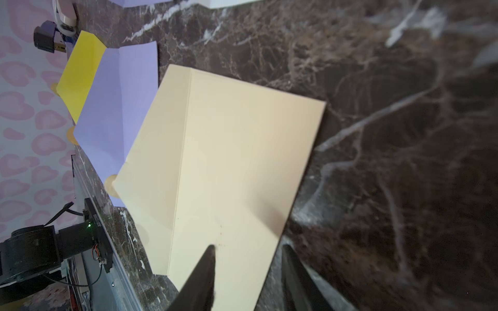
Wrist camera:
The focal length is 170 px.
where's the yellow envelope at pixel <78, 75> from the tool tip, lateral vertical and depth
[a] 30.5 centimetres right, then 7.0 centimetres up, then 27.4 centimetres forward
[b] 30.5 centimetres right, then 7.0 centimetres down, then 27.4 centimetres forward
[c] 30.5 centimetres left, then 7.0 centimetres down, then 27.4 centimetres forward
[d] 30.5 centimetres left, then 7.0 centimetres up, then 27.4 centimetres forward
d
